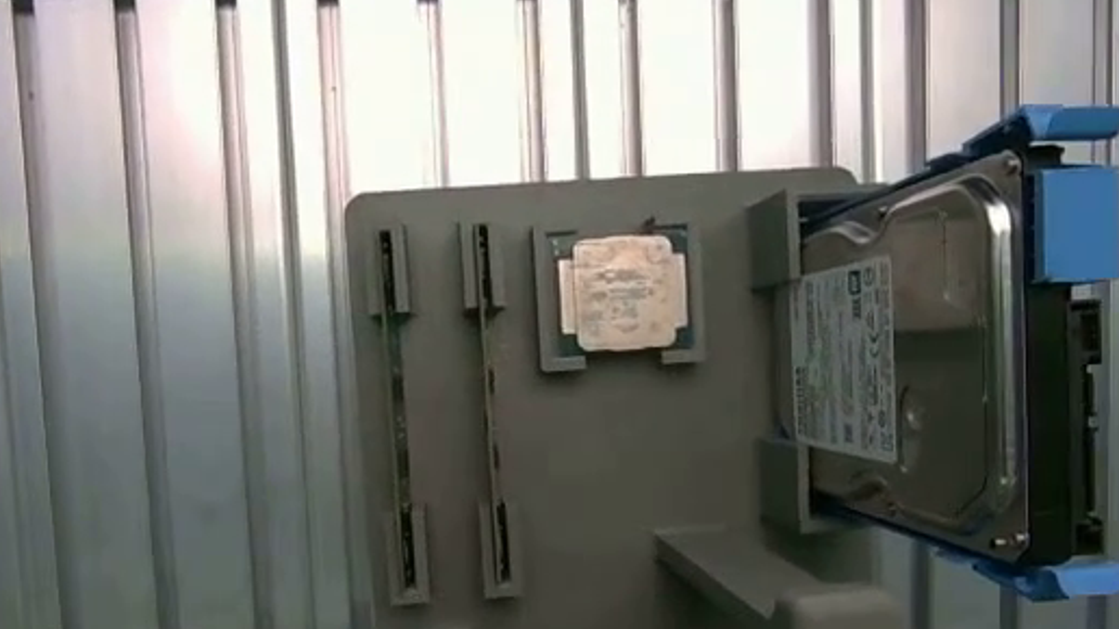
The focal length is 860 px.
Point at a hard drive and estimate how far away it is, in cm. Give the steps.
Pixel: (935, 389)
Edge pixels: (935, 174), (942, 542)
Size in the image = √((942 - 935)² + (542 - 174)²) = 368 px
Physical size ≈ 10.2 cm
Distance = focal length × physical size / size in the image = 860 × 10.2 / 368 = 23.8 cm
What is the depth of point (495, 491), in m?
0.334
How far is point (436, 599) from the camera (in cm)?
34.2
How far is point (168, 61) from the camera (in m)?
0.336
